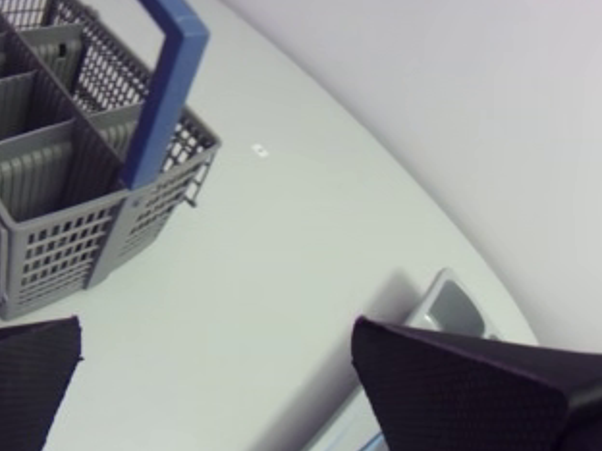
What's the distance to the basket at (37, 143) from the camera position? 20.8 cm.
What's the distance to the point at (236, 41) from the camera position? 65.0 cm.
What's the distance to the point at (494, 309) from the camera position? 61.2 cm.
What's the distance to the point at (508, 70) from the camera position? 57.3 cm.
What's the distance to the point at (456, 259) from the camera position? 62.2 cm.
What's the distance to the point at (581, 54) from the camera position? 50.5 cm.
